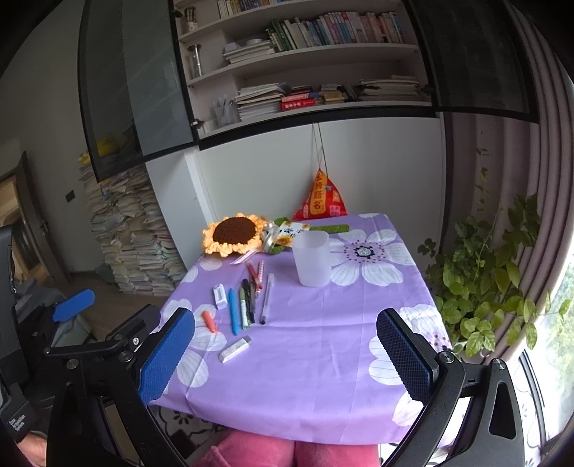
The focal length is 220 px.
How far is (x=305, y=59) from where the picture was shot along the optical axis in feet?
2.308

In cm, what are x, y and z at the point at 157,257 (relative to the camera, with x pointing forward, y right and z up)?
(120.8, -79.0, -7.1)

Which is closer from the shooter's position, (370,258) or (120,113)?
(370,258)

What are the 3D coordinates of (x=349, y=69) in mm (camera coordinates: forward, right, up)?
(814, 325, 883)

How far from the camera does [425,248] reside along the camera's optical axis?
2.280 ft

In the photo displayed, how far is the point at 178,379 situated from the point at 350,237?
519mm

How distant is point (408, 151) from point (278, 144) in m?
0.519

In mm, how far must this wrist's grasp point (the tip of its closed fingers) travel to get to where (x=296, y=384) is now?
210

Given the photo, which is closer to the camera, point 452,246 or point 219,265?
point 219,265

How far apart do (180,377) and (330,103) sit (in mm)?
971

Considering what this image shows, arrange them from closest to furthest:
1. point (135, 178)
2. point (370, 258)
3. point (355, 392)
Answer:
point (355, 392) < point (370, 258) < point (135, 178)

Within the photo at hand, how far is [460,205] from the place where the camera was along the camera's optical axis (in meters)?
0.731

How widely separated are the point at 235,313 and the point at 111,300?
177.4cm

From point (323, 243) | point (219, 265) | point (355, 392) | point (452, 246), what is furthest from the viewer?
point (452, 246)

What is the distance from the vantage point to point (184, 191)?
2.850 ft

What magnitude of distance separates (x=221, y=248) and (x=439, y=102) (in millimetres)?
975

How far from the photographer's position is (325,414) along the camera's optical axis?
0.720ft

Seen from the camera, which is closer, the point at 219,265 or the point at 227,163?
the point at 219,265

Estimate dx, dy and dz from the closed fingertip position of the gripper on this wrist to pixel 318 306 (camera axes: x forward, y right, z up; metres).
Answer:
(0.264, 0.060, -0.075)

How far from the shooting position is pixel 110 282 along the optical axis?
1641mm

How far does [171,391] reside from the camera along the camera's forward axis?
0.270 metres

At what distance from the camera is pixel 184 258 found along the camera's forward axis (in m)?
1.062

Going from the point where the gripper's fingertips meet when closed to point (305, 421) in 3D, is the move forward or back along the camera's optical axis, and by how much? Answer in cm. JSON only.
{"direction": "forward", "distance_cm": 9.0}

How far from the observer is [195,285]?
0.525 meters

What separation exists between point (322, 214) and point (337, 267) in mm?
301

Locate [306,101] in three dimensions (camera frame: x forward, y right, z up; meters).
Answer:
(0.708, 0.080, 0.544)

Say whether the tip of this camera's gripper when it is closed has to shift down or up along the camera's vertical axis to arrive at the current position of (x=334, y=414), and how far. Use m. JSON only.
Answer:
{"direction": "down", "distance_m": 0.177}
